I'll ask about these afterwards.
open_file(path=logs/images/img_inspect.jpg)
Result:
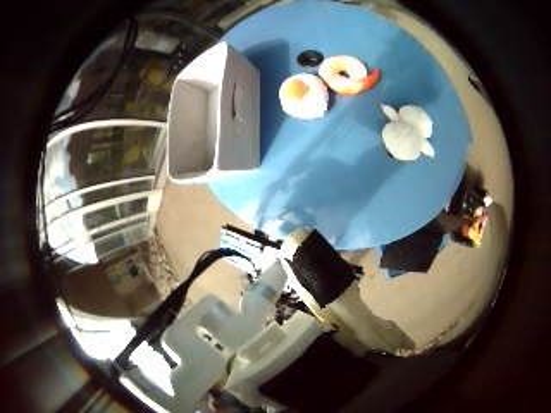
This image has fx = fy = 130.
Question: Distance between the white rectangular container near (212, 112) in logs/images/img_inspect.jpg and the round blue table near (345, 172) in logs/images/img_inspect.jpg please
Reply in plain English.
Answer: Straight-line distance, the white rectangular container near (212, 112) in logs/images/img_inspect.jpg to the round blue table near (345, 172) in logs/images/img_inspect.jpg: 0.474 meters.

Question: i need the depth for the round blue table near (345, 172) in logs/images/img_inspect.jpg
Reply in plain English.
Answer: Looking through the camera, the round blue table near (345, 172) in logs/images/img_inspect.jpg is about 0.281 meters away.

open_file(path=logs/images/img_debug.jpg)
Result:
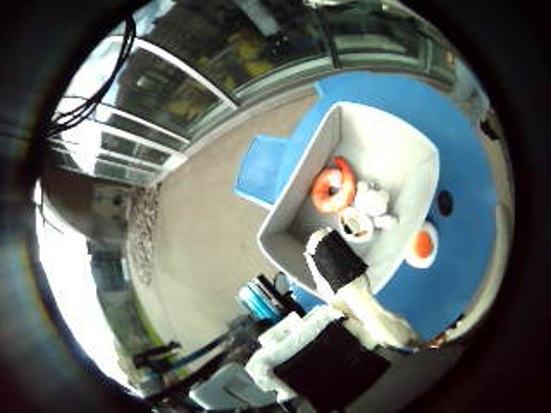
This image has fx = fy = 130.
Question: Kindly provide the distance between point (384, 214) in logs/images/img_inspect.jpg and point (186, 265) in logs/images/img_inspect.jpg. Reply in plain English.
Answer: The vector from point (384, 214) in logs/images/img_inspect.jpg to point (186, 265) in logs/images/img_inspect.jpg has a length of 3.629 meters.

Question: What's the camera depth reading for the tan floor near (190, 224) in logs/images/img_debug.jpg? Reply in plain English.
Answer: The camera sees the tan floor near (190, 224) in logs/images/img_debug.jpg at a depth of 1.984 meters.

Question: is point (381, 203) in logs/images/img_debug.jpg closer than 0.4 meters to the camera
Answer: Yes.

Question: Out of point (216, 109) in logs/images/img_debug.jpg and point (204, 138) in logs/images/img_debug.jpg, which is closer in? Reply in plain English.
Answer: Looking at point (216, 109) in logs/images/img_debug.jpg and point (204, 138) in logs/images/img_debug.jpg, the camera sits closer to point (216, 109) in logs/images/img_debug.jpg.

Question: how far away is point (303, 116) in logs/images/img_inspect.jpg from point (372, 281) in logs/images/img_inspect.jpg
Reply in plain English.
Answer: The 3D distance between point (372, 281) in logs/images/img_inspect.jpg and point (303, 116) in logs/images/img_inspect.jpg comes to 1.522 meters.

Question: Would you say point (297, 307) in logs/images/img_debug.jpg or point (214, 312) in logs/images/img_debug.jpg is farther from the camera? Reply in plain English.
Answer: Of point (297, 307) in logs/images/img_debug.jpg and point (214, 312) in logs/images/img_debug.jpg, the more remote from the camera is point (214, 312) in logs/images/img_debug.jpg.

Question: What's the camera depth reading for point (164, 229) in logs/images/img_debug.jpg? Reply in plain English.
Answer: The camera sees point (164, 229) in logs/images/img_debug.jpg at a depth of 2.597 meters.

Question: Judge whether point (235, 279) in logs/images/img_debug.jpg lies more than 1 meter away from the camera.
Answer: Yes.

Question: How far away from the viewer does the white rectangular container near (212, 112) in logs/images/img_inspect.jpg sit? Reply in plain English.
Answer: The white rectangular container near (212, 112) in logs/images/img_inspect.jpg lies at roughly 0.381 meters from the camera.

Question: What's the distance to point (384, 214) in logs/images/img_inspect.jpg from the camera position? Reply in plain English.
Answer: The image puts point (384, 214) in logs/images/img_inspect.jpg at a depth of 0.259 meters.

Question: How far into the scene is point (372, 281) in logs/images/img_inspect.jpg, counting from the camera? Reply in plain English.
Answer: From where the picture was taken, point (372, 281) in logs/images/img_inspect.jpg is about 0.984 meters away.

